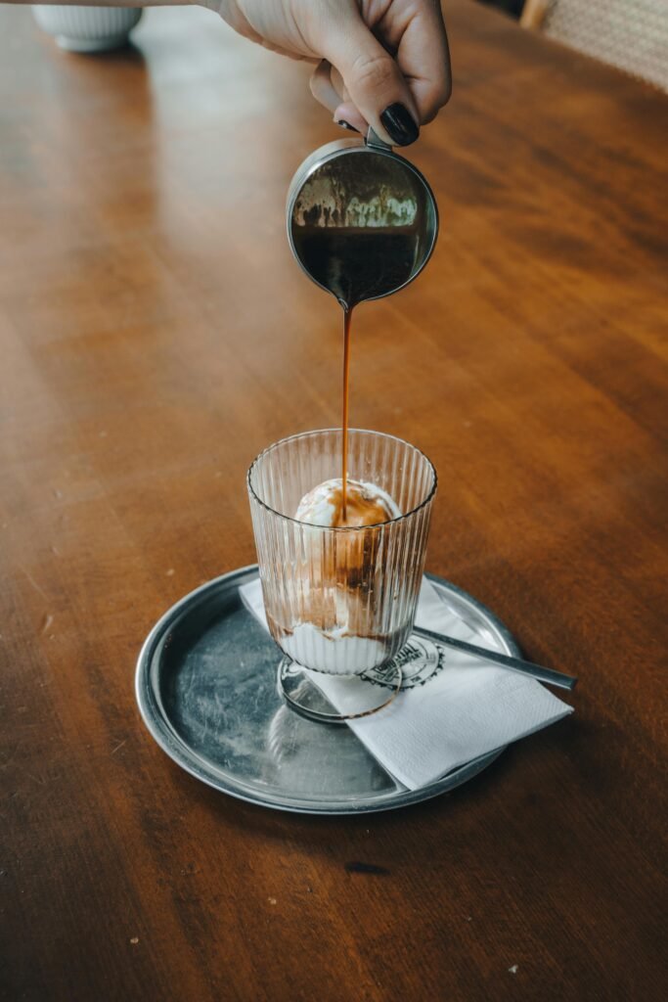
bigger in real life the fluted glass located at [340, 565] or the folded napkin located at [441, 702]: The folded napkin.
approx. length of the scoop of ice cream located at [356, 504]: 44 millimetres.
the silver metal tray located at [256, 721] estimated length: 162 millimetres.
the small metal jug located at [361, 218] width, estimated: 69 millimetres.
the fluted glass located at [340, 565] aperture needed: 74 millimetres.
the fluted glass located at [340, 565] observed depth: 670 millimetres.
